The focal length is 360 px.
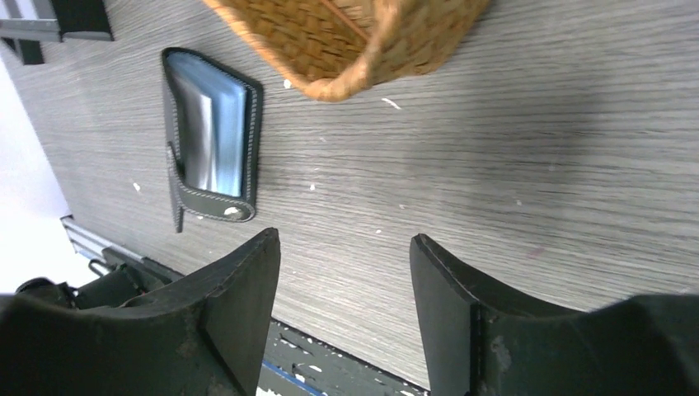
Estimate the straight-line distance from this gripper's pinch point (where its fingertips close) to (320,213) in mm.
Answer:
75

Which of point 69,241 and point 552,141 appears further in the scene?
point 69,241

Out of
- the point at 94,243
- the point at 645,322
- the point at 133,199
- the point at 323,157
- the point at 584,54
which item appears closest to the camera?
the point at 645,322

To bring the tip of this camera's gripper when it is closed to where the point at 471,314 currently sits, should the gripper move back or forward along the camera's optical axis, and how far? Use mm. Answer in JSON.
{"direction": "back", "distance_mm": 74}

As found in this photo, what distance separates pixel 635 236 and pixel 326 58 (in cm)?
12.8

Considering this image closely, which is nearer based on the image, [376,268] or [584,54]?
[584,54]

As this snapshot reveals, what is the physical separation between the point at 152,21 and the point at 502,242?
0.274 m

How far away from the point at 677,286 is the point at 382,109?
13.2cm

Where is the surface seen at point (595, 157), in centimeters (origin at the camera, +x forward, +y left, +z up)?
(12.5, -8.6, 1.5)

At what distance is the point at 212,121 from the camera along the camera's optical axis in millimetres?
229

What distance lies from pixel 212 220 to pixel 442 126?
230 mm

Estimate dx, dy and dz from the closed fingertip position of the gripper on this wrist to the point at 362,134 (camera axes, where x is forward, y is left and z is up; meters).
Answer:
(0.032, -0.009, 0.050)

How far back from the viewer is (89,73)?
35.3 centimetres

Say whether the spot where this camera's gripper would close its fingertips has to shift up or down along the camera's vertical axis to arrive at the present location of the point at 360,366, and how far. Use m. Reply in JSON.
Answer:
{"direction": "down", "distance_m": 0.104}

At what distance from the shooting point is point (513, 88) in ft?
0.434

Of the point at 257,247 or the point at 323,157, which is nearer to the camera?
the point at 257,247

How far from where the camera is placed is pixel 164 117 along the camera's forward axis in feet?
0.874

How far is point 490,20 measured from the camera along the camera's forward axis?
0.128 m

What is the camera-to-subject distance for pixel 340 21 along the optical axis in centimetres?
15.7

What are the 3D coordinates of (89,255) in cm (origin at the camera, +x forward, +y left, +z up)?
(63.4, 47.1, -10.0)

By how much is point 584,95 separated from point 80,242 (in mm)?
778

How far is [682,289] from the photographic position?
0.123 metres

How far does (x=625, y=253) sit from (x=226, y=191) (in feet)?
0.732

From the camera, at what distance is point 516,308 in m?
0.070

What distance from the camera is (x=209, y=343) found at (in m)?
0.077

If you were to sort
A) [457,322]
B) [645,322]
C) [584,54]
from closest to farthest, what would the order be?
[645,322] → [457,322] → [584,54]

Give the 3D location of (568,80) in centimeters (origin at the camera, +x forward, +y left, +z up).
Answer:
(12.1, -7.4, 4.1)
